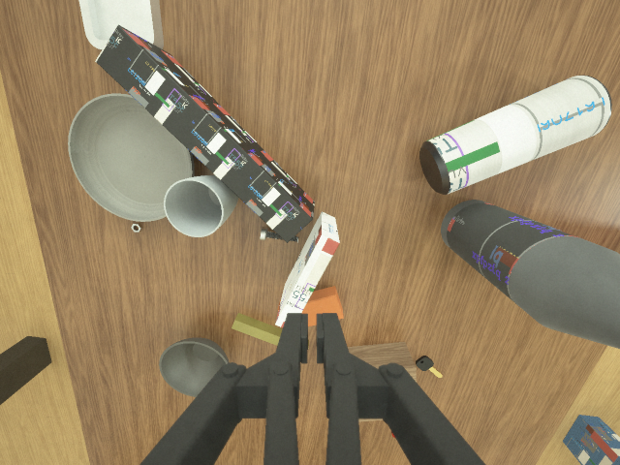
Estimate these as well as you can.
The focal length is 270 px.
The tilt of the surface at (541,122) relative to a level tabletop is 17°.
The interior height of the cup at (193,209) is 2.8 inches.
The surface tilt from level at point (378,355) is 90°.
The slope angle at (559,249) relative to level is 90°.
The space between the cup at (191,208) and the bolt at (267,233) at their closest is 1.4 inches.
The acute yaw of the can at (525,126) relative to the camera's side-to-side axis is 24°.
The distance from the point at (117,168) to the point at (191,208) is 4.2 inches.
